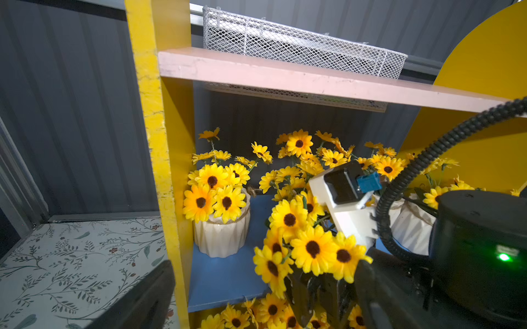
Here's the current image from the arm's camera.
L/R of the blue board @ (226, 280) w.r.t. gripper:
Left.
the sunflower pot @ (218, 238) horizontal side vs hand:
Left.
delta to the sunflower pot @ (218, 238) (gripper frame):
Left 6.5 cm; down 12.1 cm; forward 13.0 cm.
